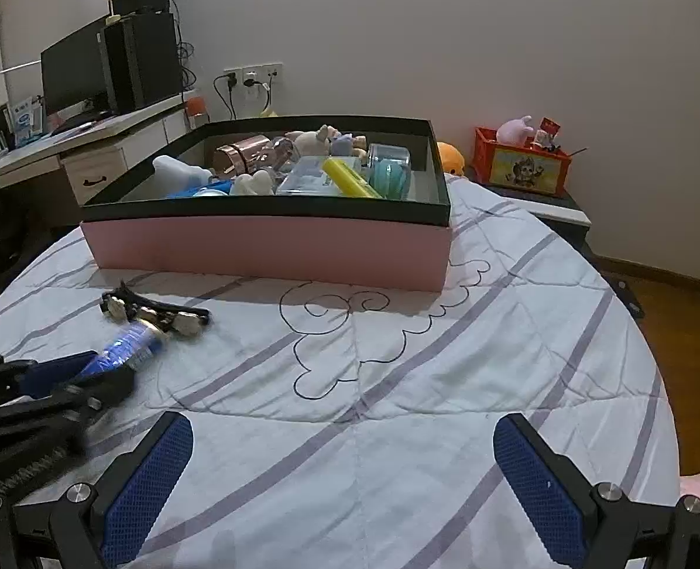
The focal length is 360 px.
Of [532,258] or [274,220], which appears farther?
[532,258]

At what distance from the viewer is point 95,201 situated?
0.787ft

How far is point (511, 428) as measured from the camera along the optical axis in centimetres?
9.7

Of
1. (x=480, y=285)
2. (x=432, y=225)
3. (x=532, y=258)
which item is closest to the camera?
(x=432, y=225)

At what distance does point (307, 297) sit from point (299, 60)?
1264 mm

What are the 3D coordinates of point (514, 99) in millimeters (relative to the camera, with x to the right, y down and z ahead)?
(609, -700, 1118)

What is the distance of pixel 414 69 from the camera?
3.678 feet

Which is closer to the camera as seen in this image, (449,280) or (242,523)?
(242,523)

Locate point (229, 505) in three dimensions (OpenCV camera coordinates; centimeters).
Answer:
(-4.8, 8.7, 11.7)

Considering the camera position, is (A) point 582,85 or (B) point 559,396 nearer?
(B) point 559,396

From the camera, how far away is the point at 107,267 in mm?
253

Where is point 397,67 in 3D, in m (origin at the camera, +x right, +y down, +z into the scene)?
(0.174, -0.784, 1.125)

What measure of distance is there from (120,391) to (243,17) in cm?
141.9

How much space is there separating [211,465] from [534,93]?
1452mm

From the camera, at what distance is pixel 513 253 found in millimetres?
251

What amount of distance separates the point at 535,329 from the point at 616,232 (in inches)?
64.62

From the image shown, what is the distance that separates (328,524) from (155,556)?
2.83 inches

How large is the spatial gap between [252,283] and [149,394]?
9.9 cm

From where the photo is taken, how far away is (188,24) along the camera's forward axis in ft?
3.462

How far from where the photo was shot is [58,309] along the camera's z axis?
21.1cm

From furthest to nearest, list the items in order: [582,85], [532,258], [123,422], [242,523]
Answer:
[582,85] → [532,258] → [123,422] → [242,523]

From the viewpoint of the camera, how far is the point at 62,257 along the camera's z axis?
26.6 centimetres

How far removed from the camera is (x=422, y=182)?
0.296 m
